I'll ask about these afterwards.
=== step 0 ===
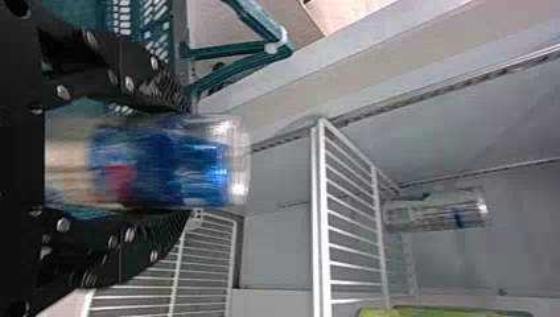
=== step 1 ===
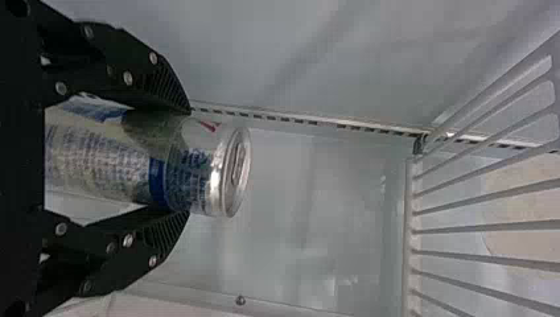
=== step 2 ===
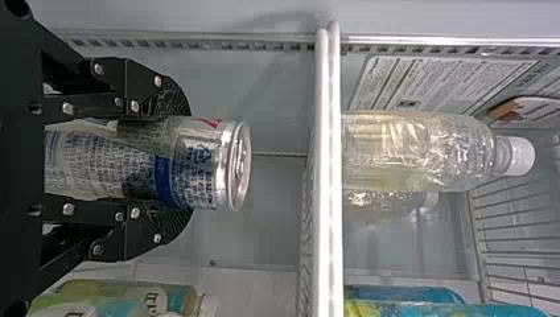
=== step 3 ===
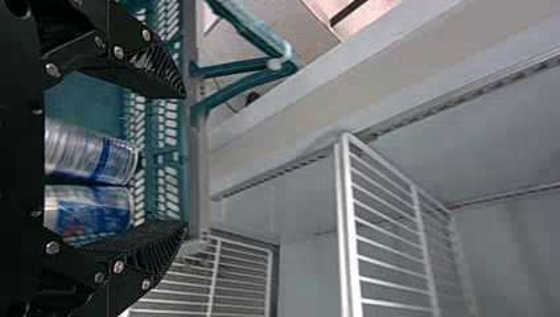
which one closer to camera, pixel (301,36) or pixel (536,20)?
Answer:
The nearer one is pixel (536,20).
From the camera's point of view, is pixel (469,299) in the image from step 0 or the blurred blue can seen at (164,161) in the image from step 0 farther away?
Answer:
Looks like pixel (469,299) in the image from step 0.
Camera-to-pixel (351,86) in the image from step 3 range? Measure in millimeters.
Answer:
The depth is 247 mm.
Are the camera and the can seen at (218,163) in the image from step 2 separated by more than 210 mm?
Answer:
no
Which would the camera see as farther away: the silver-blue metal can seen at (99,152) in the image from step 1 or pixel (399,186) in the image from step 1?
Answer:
Farther: pixel (399,186) in the image from step 1
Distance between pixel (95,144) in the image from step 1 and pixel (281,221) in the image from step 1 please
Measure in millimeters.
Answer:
~198 mm
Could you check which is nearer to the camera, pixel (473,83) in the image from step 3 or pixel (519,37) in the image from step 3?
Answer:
Pixel (519,37) in the image from step 3 is the nearer one.
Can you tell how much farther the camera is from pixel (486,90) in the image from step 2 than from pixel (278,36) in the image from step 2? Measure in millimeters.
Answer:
57 mm behind.
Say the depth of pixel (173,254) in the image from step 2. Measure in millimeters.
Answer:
About 489 mm from the camera.
